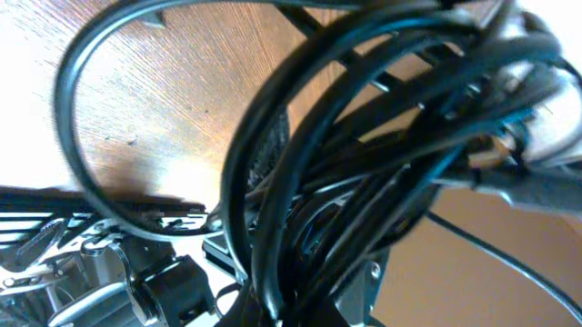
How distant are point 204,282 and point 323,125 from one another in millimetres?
381

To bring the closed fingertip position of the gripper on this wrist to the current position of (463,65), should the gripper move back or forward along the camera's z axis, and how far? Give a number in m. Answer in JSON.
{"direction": "back", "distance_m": 0.020}

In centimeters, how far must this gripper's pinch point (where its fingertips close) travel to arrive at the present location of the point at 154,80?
20.4

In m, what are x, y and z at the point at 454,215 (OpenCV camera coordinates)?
(0.463, 0.147, 0.834)

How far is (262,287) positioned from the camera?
0.07 meters

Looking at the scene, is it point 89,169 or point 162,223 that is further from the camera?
point 162,223

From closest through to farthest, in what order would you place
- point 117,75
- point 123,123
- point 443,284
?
point 117,75 < point 123,123 < point 443,284

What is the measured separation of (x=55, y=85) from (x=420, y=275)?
0.88 meters

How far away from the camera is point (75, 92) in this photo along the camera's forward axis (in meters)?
0.20

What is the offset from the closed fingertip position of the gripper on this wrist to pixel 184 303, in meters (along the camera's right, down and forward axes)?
(-0.132, 0.140, 0.269)

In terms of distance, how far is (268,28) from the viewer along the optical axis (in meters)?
0.26

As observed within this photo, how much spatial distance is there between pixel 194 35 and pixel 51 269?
0.32 meters

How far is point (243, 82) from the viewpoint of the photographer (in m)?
0.31

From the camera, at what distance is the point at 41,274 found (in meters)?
0.33

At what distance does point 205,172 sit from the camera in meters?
0.45

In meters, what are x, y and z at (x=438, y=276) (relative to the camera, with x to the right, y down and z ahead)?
(0.405, 0.309, 0.805)

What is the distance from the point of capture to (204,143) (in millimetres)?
374

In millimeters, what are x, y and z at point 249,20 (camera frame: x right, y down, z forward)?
(-34, -117, 240)

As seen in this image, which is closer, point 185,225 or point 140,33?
point 140,33

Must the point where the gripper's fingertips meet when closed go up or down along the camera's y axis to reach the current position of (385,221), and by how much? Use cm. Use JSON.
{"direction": "up", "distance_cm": 1.8}

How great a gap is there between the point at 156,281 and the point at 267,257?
35.9 centimetres

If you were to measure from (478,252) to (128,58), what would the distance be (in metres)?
0.92

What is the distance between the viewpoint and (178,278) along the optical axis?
0.38 meters

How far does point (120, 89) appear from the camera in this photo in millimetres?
222

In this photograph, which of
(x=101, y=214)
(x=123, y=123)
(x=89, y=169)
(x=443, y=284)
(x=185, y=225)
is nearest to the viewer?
(x=123, y=123)

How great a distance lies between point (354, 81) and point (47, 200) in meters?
0.32

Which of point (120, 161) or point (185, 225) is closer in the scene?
point (120, 161)
